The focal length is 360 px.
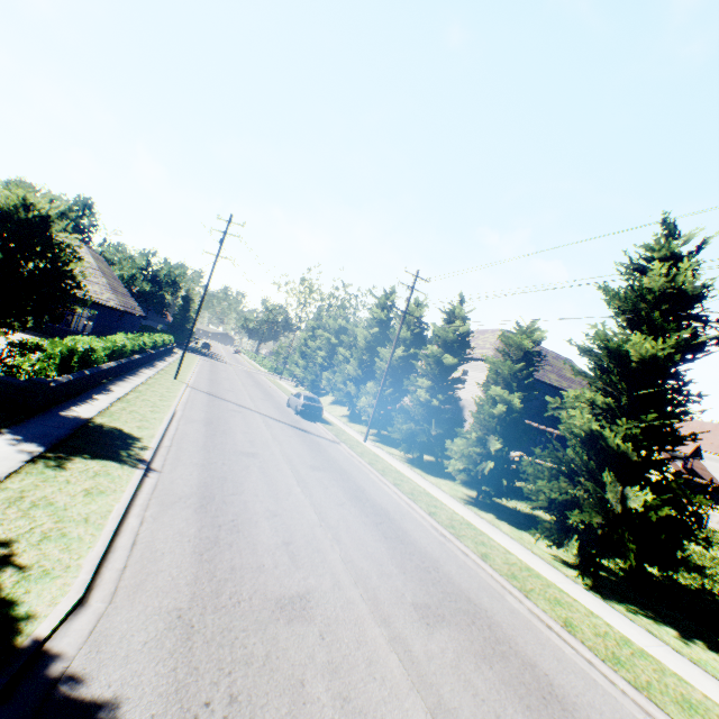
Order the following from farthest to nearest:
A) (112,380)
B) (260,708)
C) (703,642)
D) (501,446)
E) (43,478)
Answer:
(112,380) → (501,446) → (703,642) → (43,478) → (260,708)

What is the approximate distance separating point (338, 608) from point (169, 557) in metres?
3.02

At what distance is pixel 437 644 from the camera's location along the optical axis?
6.06 meters

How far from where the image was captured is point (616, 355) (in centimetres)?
1241

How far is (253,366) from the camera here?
227 feet

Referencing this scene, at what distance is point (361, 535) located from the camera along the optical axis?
30.8 ft

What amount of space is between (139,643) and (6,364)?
11.0m

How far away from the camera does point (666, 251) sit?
12.2 meters

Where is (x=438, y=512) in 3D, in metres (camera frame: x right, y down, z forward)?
(2.89, 5.60, 13.13)

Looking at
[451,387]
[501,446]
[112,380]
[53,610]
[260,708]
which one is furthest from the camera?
[451,387]

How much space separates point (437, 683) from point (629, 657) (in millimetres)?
5118

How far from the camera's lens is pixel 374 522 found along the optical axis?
34.5 feet

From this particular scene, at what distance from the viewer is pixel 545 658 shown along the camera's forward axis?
6.62m

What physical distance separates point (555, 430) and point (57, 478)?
95.5ft

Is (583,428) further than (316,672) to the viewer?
Yes

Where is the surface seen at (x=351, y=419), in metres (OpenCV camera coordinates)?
(-0.74, 5.28, 31.59)

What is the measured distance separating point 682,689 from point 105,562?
10.6m

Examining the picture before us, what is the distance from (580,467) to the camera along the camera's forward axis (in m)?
13.0

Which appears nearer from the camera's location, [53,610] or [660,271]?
[53,610]

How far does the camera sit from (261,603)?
5695mm

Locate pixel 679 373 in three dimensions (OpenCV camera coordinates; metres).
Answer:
(11.02, 0.48, 12.39)

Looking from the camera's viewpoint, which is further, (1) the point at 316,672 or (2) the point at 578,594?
(2) the point at 578,594

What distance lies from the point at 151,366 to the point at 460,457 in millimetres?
22978
